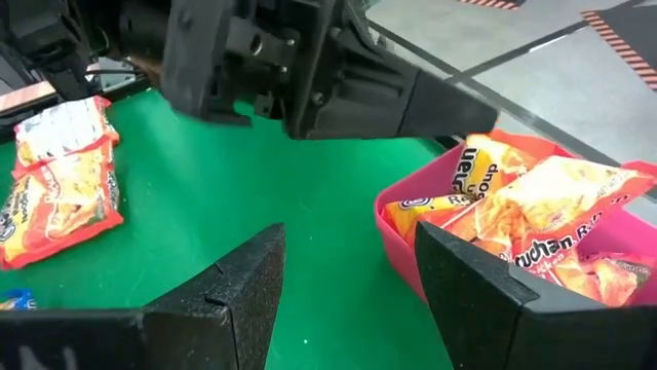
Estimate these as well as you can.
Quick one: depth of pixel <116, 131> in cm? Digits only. 47.9
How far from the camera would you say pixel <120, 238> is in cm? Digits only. 34.0
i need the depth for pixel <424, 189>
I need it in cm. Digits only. 27.1
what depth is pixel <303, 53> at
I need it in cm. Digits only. 13.4
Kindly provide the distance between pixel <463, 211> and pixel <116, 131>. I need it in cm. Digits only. 48.3
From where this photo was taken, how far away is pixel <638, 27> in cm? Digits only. 193.9
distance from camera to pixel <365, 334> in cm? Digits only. 24.7
